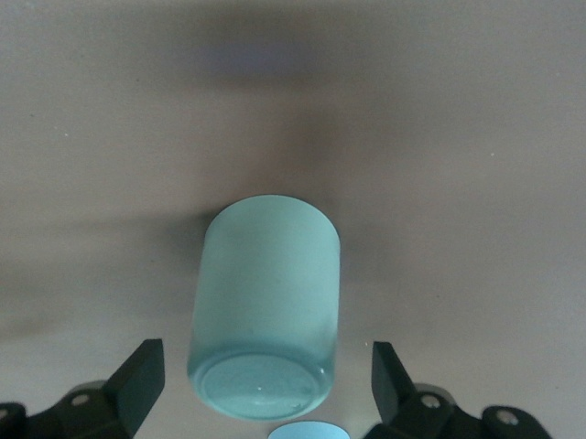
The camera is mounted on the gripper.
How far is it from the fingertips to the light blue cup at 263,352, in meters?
0.045 meters.
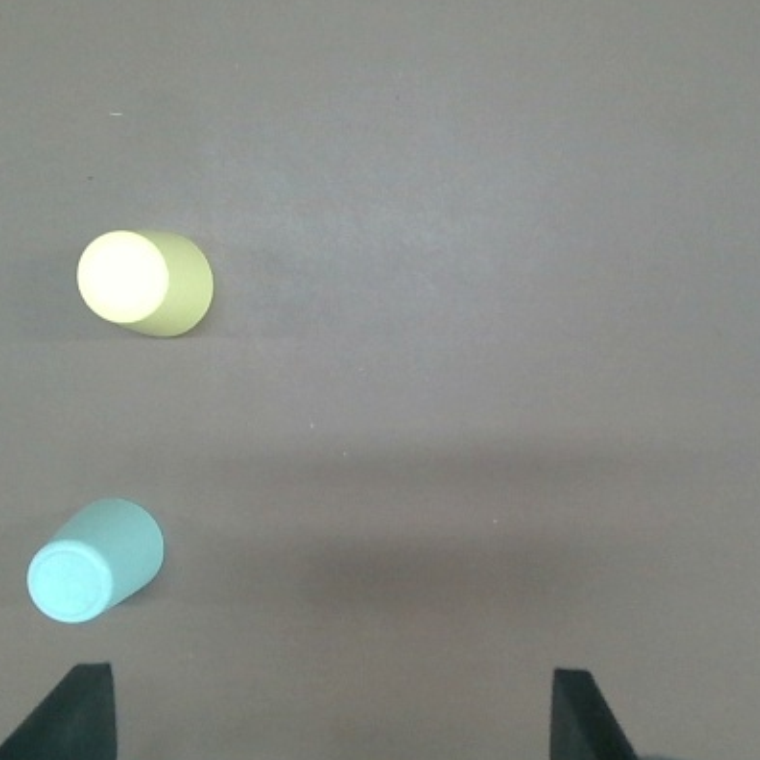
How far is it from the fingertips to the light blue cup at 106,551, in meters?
0.371 meters.
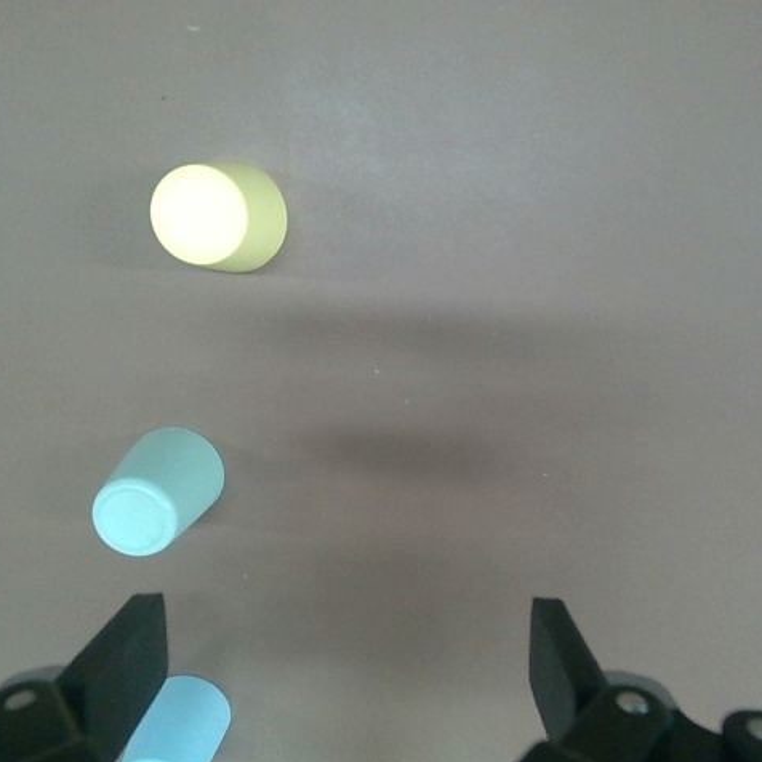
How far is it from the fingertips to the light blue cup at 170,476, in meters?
0.292 meters.
